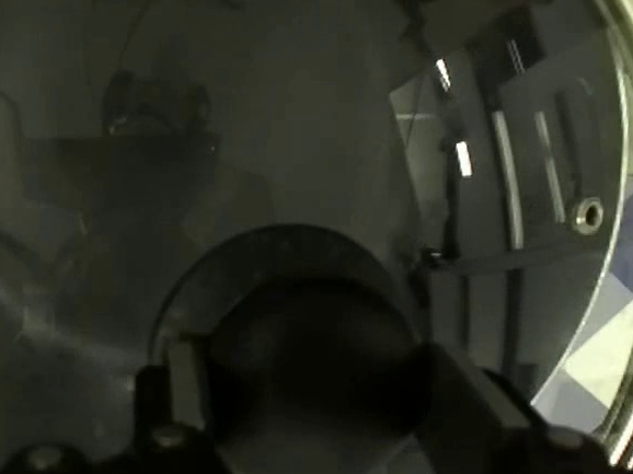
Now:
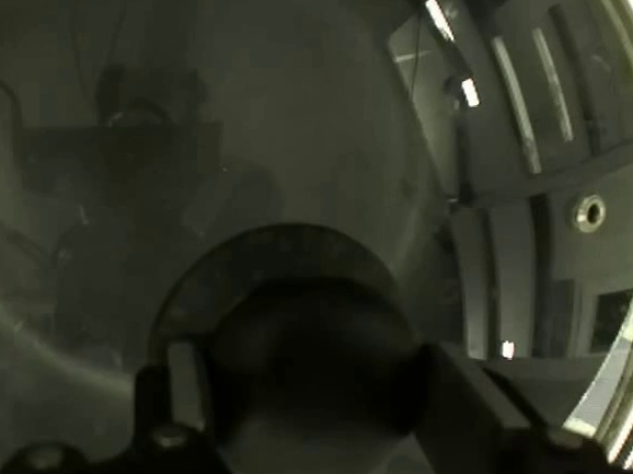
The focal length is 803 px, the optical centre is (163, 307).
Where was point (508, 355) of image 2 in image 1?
hidden
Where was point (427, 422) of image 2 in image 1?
on the gripper
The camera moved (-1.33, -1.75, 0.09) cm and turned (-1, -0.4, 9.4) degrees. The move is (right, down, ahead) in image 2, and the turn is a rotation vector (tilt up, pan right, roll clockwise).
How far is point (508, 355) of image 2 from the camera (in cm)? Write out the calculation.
Match in image 1: hidden, so can't triangulate
Depth by eye: about 21.8 cm
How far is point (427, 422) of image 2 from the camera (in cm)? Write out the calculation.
Match in image 1: it moves with the camera, so can't triangulate
Depth by eye: about 16.5 cm
